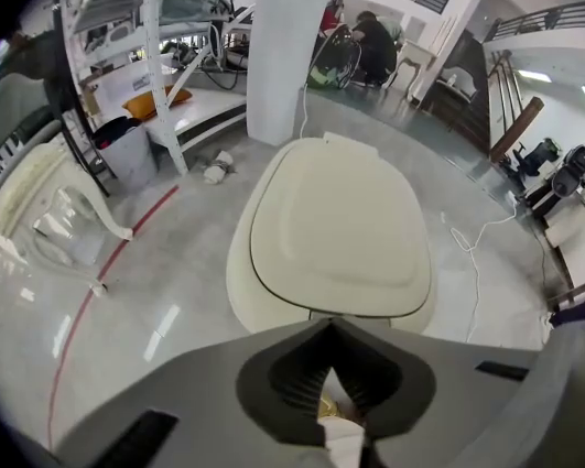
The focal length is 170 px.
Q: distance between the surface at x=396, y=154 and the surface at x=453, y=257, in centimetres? 61.4 centimetres
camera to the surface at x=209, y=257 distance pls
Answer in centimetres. 50.3 centimetres
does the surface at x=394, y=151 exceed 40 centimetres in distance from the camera yes
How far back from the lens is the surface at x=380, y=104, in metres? 0.860 metres
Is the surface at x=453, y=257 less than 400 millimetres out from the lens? no
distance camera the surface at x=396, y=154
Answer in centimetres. 69.1 centimetres
